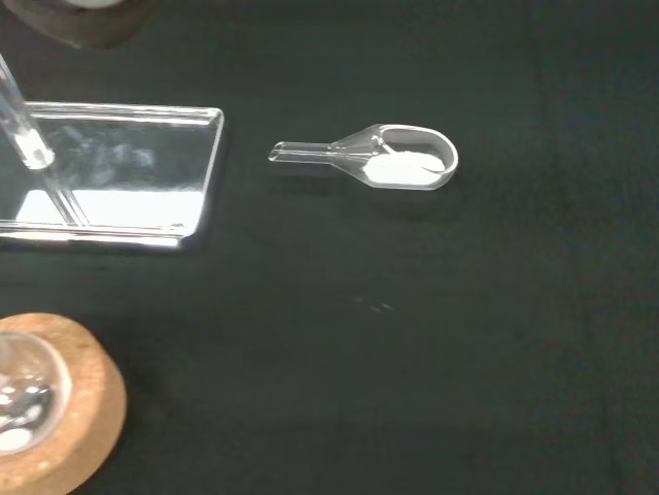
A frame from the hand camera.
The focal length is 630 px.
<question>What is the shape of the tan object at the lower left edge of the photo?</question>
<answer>It appears to be a round ring, partly cut off by the edge of the photo.</answer>
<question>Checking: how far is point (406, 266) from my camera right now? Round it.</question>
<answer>Roughly 33 cm</answer>
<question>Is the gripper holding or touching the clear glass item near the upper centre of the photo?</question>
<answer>No, nothing is seen holding or touching that item, which rests on the dark surface.</answer>
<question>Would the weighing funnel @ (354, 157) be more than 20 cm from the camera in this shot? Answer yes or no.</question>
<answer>Yes</answer>
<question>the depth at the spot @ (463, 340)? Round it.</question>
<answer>Roughly 30 cm</answer>
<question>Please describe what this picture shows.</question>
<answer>The picture shows a dark surface bearing a clear glass scoop-like funnel, a clear rectangular tray with a glass rod or tube over it, a tan ring holding a rounded glass item, and part of a dark rounded object at the upper left.</answer>
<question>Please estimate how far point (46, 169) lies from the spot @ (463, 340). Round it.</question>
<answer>Roughly 26 cm</answer>
